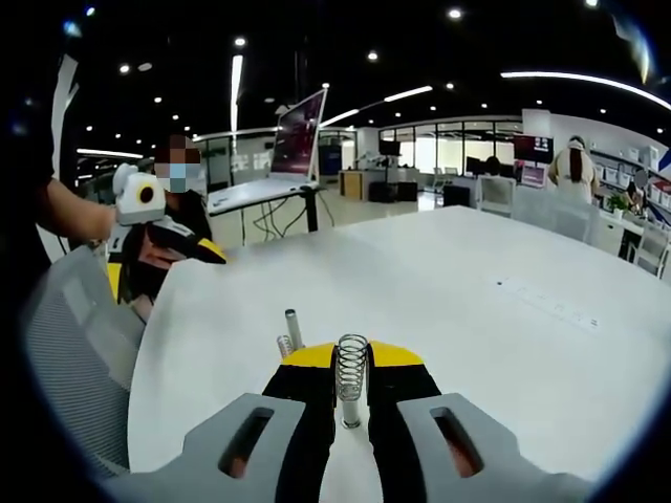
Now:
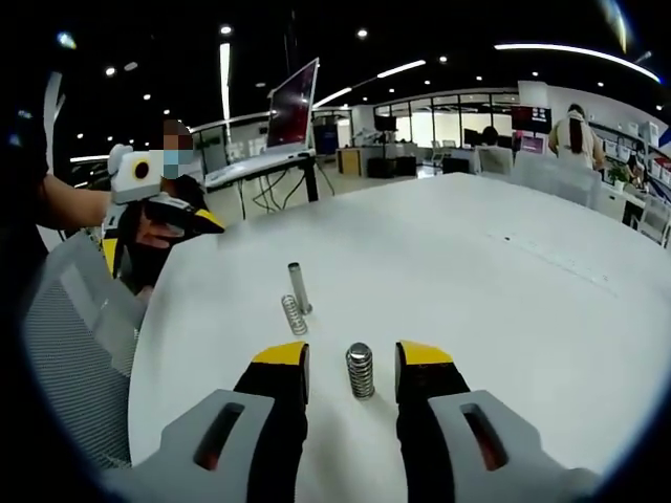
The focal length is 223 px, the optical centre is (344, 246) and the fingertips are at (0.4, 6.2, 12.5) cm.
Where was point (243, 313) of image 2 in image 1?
[241, 345]
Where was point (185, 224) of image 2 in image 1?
[187, 251]
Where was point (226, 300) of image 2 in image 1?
[226, 327]
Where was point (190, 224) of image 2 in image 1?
[192, 252]
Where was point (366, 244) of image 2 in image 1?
[360, 285]
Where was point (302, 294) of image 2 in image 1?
[297, 337]
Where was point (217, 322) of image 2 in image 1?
[217, 351]
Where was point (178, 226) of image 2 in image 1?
[181, 252]
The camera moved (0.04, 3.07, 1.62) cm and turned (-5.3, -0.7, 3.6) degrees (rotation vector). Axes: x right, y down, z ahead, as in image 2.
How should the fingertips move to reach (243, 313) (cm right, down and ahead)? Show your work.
Same point in image 1: (241, 345)
Lens distortion: too large to triangulate
Depth: about 23.5 cm
Right of the camera: about -11.8 cm
Down from the camera: about 8.0 cm
From the fingertips = (right, down, depth) - fingertips = (-11.8, 8.0, 23.5) - (0.4, 6.2, 12.5) = (-12.2, 1.8, 11.0) cm
Between the fingers? no
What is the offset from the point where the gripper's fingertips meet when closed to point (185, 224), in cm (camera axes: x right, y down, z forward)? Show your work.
Same point in image 1: (187, 251)
Lens distortion: too large to triangulate
Depth: about 22.7 cm
Right of the camera: about -20.0 cm
Down from the camera: about -2.7 cm
From the fingertips = (right, down, depth) - fingertips = (-20.0, -2.7, 22.7) - (0.4, 6.2, 12.5) = (-20.4, -8.9, 10.2) cm
Between the fingers? no
